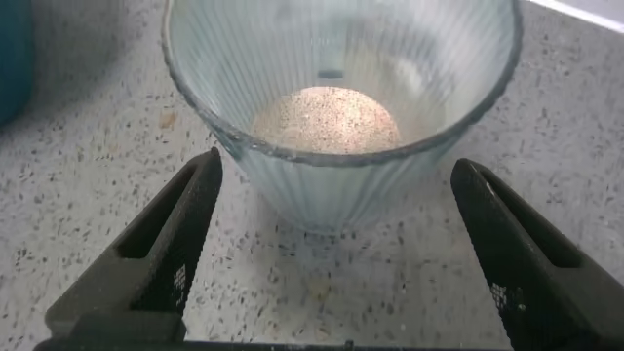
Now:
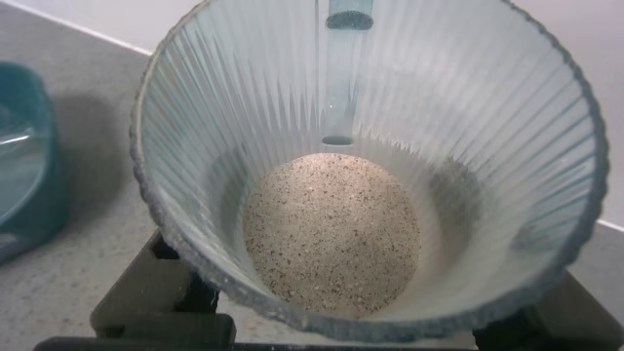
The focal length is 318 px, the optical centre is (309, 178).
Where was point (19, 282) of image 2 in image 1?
out of view
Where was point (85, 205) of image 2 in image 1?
[60, 82]
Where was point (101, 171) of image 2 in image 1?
[86, 34]
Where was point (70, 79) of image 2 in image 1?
out of view
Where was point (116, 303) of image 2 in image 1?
on the gripper
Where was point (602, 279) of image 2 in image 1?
out of view
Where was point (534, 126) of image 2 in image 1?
out of view
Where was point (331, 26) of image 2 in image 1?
out of view
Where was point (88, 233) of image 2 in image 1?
[62, 123]
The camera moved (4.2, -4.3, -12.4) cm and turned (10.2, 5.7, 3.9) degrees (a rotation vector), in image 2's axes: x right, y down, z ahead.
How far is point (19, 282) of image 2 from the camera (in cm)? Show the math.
Match in image 1: out of view, so can't triangulate
Depth by eye ≈ 28.0 cm
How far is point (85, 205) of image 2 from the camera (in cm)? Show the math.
Match in image 1: (60, 82)
Lens distortion: small
With the camera's turn undone = (60, 82) rotated by (-10.2, -5.7, -3.9) degrees = (10, 154)
Parallax in x = 10 - 85 = -75 px
Pixels from centre = 10 - 309 = -299 px
Depth = (focal length × move right - pixels from centre × move ahead) / parallax = (318 × 4.2 - (-299) × (-12.4)) / (-75) = (1335.6 - 3707.6) / (-75) = -2372 / (-75) = 31.6 cm
